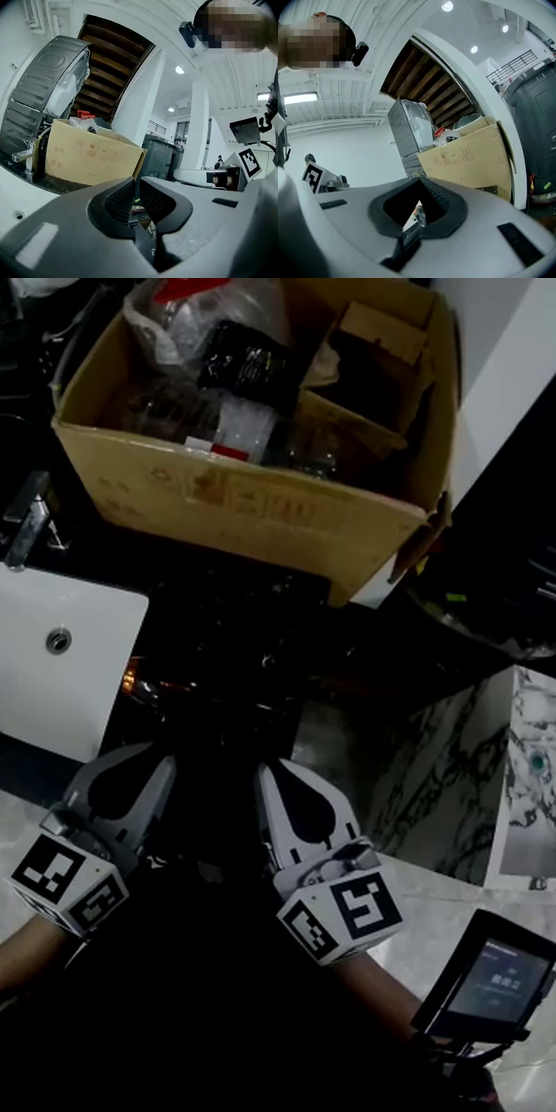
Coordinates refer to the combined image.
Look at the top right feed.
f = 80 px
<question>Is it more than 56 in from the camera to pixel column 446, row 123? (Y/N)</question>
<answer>Y.</answer>
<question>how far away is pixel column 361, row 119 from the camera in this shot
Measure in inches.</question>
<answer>83.9 in.</answer>
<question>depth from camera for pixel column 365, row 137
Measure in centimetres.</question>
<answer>240.3 cm.</answer>
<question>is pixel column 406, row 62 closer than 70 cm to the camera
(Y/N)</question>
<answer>N.</answer>
